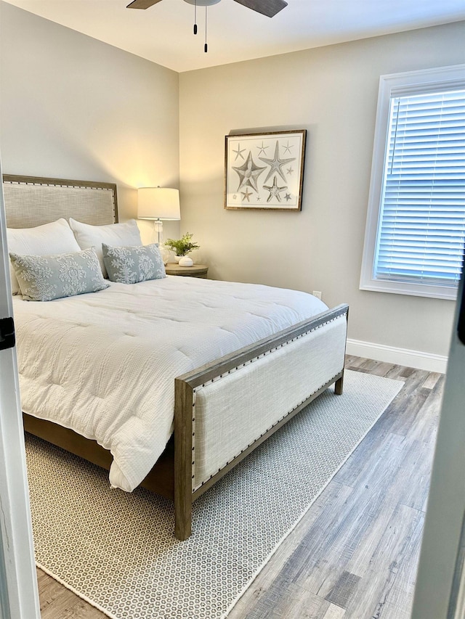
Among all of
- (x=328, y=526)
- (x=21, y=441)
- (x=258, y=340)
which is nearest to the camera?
(x=21, y=441)

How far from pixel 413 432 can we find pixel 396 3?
9.31 ft

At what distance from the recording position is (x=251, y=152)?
4281 mm

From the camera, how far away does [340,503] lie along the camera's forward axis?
2.01 metres

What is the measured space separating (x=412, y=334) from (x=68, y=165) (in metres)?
3.26

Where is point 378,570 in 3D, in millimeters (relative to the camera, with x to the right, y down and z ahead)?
(544, 972, 1626)

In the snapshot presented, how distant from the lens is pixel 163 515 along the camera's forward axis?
1.89 m

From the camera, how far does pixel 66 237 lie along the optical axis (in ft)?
10.4

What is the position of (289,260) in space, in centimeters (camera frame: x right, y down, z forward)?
(56, -48, 428)

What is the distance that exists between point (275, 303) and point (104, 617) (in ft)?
5.80

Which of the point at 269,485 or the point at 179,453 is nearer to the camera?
the point at 179,453

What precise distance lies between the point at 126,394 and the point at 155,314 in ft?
2.04

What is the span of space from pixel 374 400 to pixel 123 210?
2.89m

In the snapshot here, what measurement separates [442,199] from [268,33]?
1928mm

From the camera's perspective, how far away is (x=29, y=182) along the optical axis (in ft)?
11.1

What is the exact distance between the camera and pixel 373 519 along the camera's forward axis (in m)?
1.90

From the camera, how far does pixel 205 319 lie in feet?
7.34

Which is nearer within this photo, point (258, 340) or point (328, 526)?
point (328, 526)

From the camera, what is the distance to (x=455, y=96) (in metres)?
3.29

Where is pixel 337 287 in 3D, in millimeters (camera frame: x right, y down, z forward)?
(974, -209, 4059)

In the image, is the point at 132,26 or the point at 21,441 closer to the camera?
the point at 21,441

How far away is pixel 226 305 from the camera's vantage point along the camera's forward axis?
8.40 feet

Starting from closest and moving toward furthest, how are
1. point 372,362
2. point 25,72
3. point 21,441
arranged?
point 21,441 → point 25,72 → point 372,362
